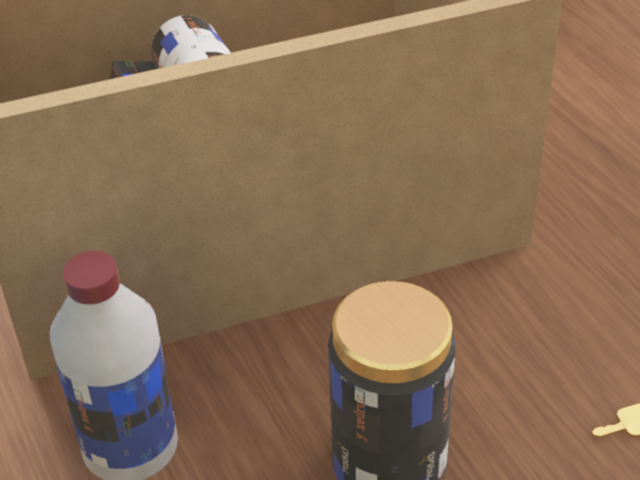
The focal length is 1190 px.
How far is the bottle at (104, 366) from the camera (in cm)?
68.7
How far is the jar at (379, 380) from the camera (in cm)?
67.7
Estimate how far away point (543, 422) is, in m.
0.779
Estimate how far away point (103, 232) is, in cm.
75.1
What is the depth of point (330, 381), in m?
0.689
